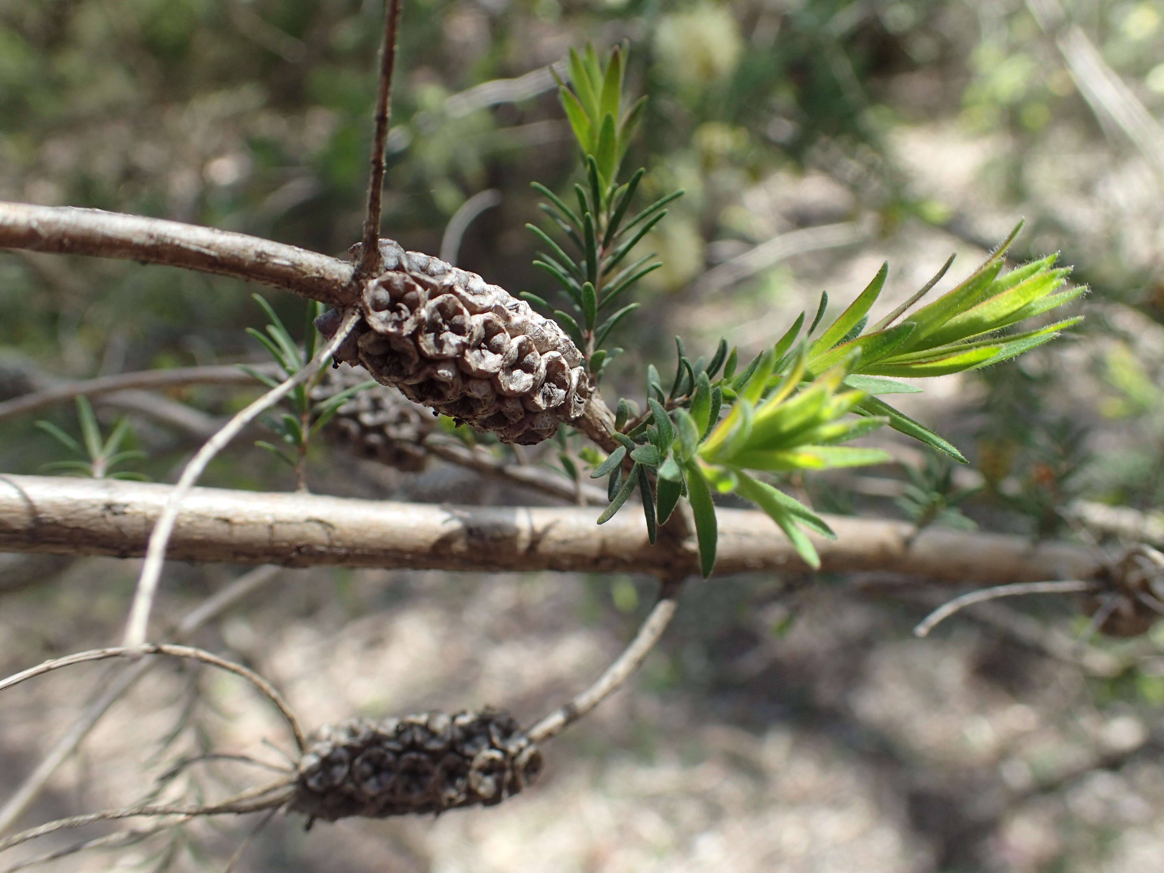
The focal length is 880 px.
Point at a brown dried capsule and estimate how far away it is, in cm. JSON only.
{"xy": [463, 349], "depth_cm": 9.9}
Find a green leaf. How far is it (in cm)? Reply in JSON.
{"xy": [809, 458], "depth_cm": 8.8}
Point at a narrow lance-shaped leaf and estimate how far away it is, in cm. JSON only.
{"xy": [851, 314], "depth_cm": 10.2}
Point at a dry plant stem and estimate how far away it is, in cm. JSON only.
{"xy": [197, 470], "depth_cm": 8.6}
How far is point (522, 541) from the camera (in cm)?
14.0
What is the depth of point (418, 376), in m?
0.098
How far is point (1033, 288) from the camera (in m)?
0.098
